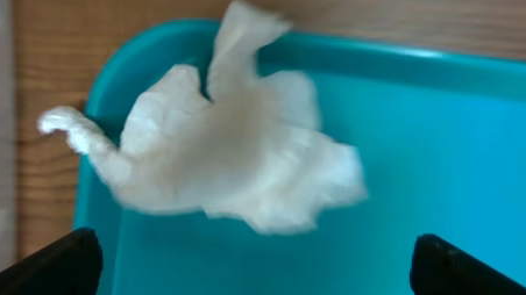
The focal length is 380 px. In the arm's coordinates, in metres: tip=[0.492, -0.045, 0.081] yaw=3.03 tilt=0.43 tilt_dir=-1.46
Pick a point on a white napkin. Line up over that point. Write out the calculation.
White napkin: pixel (228, 156)
Where the gripper would land: (268, 193)
Error right in the image: about -0.014 m
Error up in the image: about 0.017 m
Image right, in the arm's axes = (cos(yaw), sin(yaw)) = (cos(3.03), sin(3.03)) = (-0.994, 0.111)
Image up, in the arm's axes = (-sin(yaw), cos(yaw)) = (-0.111, -0.994)
Move = error right * image right + error up * image up = -0.014 * (-0.994, 0.111) + 0.017 * (-0.111, -0.994) = (0.012, -0.018) m
New position = tip + move = (0.492, -0.045) + (0.012, -0.018) = (0.504, -0.063) m
Length of the move = sqrt(0.012^2 + (-0.018)^2) = 0.022 m
Lined up to begin with (within 0.02 m)? 0.022 >= 0.02, so no
